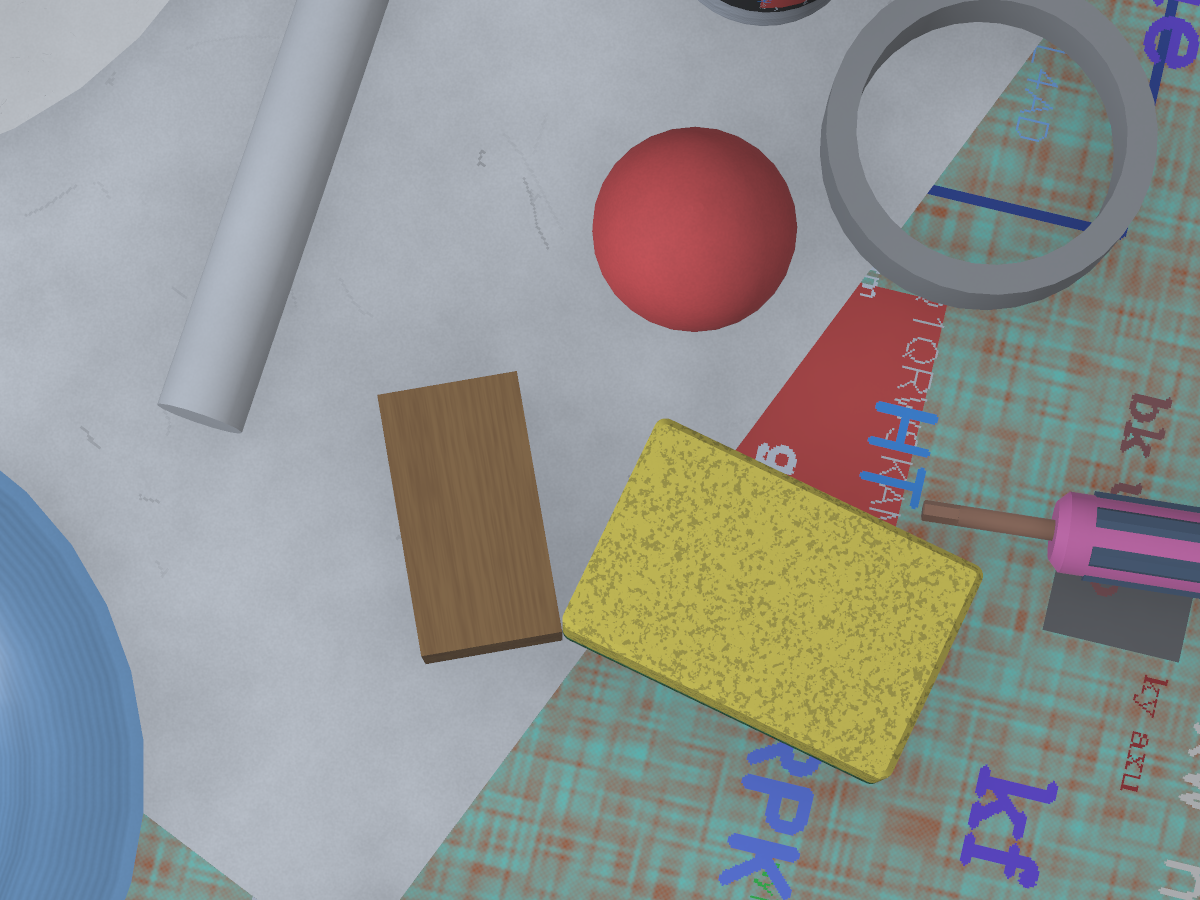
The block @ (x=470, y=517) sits 92.1cm from the camera.
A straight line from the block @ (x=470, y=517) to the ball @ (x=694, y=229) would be 10.0cm long.
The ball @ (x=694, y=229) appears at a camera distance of 90.5cm.
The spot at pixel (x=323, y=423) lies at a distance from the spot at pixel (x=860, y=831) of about 19.0cm.
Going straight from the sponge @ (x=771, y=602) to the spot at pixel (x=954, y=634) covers 5.0cm.
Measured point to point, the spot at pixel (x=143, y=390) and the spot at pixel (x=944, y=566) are 23.2cm apart.
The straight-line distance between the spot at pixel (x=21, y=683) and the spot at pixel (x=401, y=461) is 12.3cm.
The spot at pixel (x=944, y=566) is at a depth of 91.3cm.
